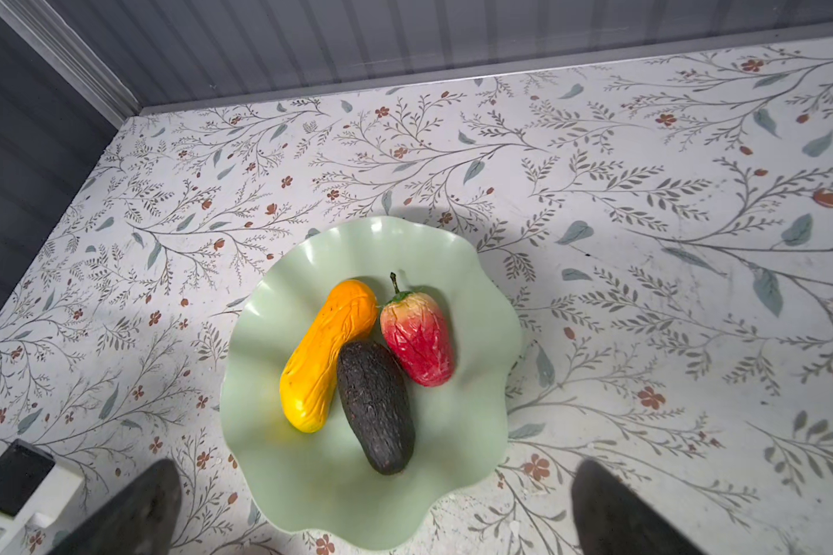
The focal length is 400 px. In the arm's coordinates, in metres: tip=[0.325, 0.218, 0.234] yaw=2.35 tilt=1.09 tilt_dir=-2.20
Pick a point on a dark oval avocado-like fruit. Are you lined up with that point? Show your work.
Dark oval avocado-like fruit: pixel (371, 384)
Going straight down, the gripper lands at: (472, 522)
Gap right in the image ≈ -0.055 m
Gap up in the image ≈ 0.078 m
Image right, in the arm's axes = (cos(yaw), sin(yaw)) = (cos(2.35), sin(2.35)) = (-0.703, 0.711)
Image up, in the arm's axes = (-sin(yaw), cos(yaw)) = (-0.711, -0.703)
Move = gap right · image right + gap up · image up = -0.055 · (-0.703, 0.711) + 0.078 · (-0.711, -0.703) = (-0.017, -0.094) m
Target = tip + move = (0.325, 0.218) + (-0.017, -0.094) = (0.308, 0.124) m
Length of the move = √((-0.017)² + (-0.094)²) = 0.096 m
Lined up (within 0.02 m)? 0.096 ≥ 0.02, so no
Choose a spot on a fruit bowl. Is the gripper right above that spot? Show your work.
Fruit bowl: pixel (317, 487)
Going straight down, the gripper lands at: (472, 522)
Gap right in the image ≈ -0.100 m
Gap up in the image ≈ 0.020 m
Image right, in the arm's axes = (cos(yaw), sin(yaw)) = (cos(2.35), sin(2.35)) = (-0.703, 0.711)
Image up, in the arm's axes = (-sin(yaw), cos(yaw)) = (-0.711, -0.703)
Move = gap right · image right + gap up · image up = -0.100 · (-0.703, 0.711) + 0.020 · (-0.711, -0.703) = (0.056, -0.085) m
Target = tip + move = (0.325, 0.218) + (0.056, -0.085) = (0.381, 0.133) m
Length of the move = √(0.056² + (-0.085)²) = 0.102 m
Lined up (within 0.02 m)? 0.102 ≥ 0.02, so no
